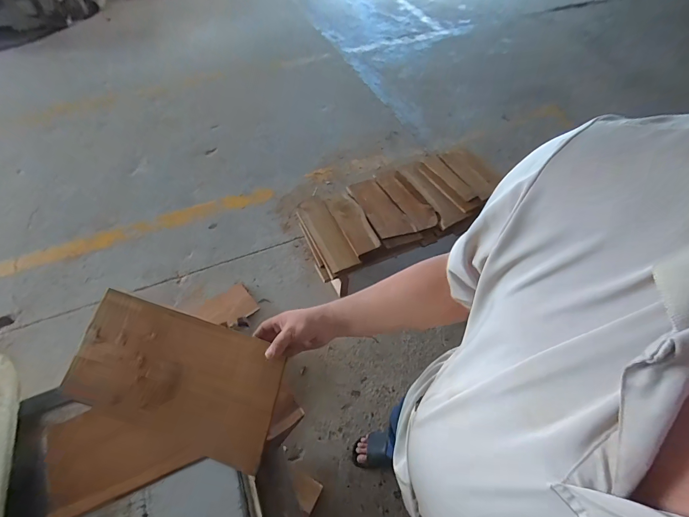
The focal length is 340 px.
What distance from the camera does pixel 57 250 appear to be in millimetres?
1747

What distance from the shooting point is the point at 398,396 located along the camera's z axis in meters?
1.405

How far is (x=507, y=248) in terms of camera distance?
0.841ft

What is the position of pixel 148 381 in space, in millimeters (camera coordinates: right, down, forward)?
(-342, 214, 596)

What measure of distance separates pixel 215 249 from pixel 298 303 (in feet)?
2.292

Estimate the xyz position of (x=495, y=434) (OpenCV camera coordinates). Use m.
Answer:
(0.126, 0.147, 0.285)

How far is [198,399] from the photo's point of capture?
584 millimetres

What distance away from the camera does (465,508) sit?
1.013ft

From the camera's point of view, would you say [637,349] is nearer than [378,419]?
Yes

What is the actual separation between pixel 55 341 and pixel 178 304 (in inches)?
24.69

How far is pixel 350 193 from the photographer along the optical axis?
68.78 inches

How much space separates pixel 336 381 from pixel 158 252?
1243 millimetres

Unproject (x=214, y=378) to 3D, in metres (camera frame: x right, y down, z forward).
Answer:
(-0.225, 0.207, 0.591)

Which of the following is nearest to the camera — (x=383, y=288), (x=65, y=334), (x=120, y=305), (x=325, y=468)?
(x=383, y=288)

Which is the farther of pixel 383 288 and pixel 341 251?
pixel 341 251

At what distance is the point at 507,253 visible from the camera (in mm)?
257

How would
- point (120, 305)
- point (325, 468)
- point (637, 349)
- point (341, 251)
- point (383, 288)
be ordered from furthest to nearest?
point (341, 251)
point (325, 468)
point (120, 305)
point (383, 288)
point (637, 349)

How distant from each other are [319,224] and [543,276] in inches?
54.32

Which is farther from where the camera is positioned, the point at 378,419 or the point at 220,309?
the point at 220,309

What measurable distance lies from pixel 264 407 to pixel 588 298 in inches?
20.01

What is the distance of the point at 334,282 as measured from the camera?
61.63 inches

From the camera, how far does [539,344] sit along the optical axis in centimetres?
24.4

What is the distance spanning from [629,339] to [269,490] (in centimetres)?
58.7
